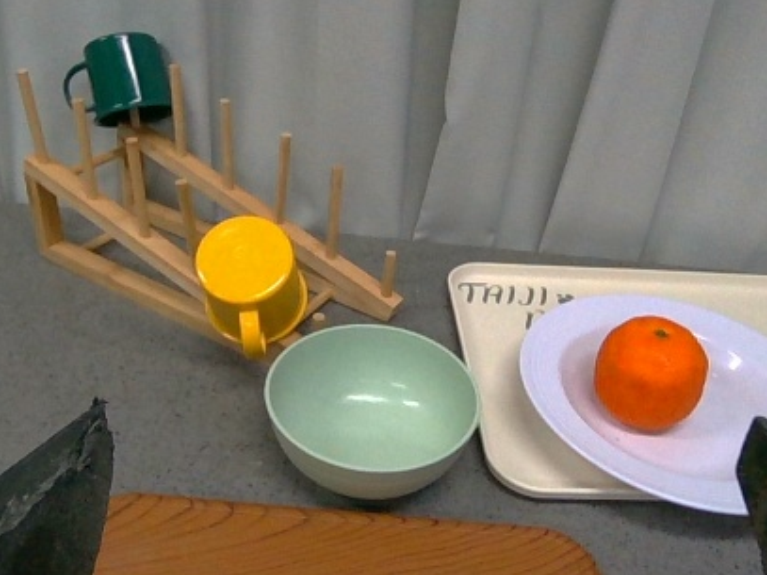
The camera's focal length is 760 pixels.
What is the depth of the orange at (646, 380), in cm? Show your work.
Actual span ≈ 7.6 cm
Edge pixels: (629, 424), (670, 321)
Span in the image = √((670 − 629)² + (424 − 321)²) = 111 px
Distance = focal length × actual span ÷ span in the image = 760 × 7.6 ÷ 111 = 52.0 cm
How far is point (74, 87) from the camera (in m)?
0.697
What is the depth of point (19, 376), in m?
0.553
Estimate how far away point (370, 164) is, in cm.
71.2
